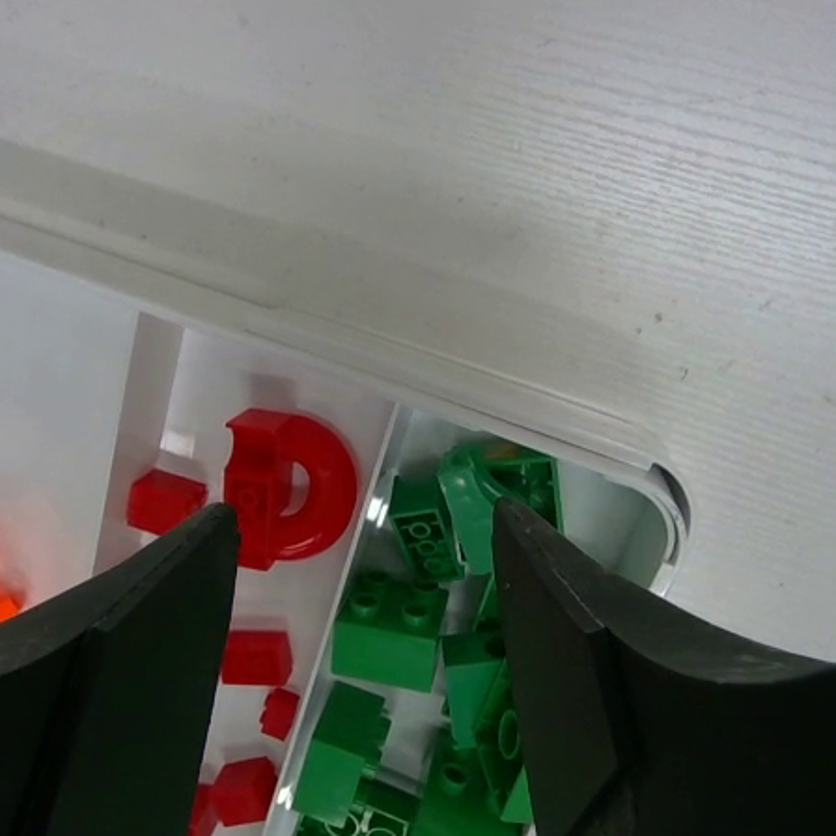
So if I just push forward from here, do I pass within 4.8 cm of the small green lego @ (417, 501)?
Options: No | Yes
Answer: No
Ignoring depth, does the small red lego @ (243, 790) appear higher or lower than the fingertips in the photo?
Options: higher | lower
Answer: lower
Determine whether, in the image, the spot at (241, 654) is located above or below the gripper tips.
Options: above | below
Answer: below
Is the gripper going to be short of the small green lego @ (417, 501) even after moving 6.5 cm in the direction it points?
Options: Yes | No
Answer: No
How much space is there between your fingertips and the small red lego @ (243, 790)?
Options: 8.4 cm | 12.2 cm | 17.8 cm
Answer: 17.8 cm
